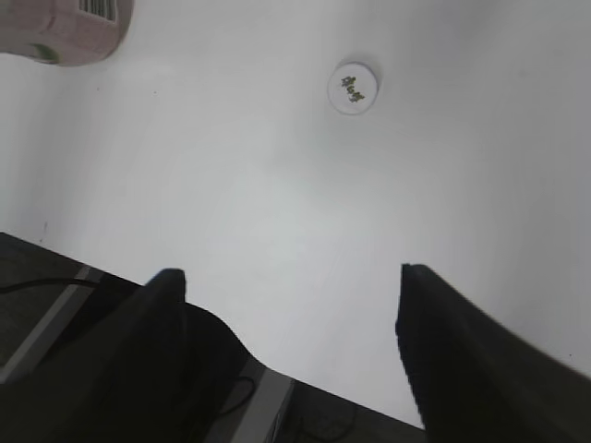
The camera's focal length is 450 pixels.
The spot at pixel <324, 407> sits 1061 millimeters from the camera.
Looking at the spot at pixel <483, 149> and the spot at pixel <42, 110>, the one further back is the spot at pixel <42, 110>.
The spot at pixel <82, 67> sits 299 millimeters from the camera.
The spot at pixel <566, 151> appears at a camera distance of 260 millimeters.
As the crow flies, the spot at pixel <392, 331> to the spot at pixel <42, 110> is 277 millimeters.
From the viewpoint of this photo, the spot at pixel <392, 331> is 294 millimeters away.
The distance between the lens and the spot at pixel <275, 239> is 297 millimeters.
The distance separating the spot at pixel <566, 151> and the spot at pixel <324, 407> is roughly 950 millimeters.
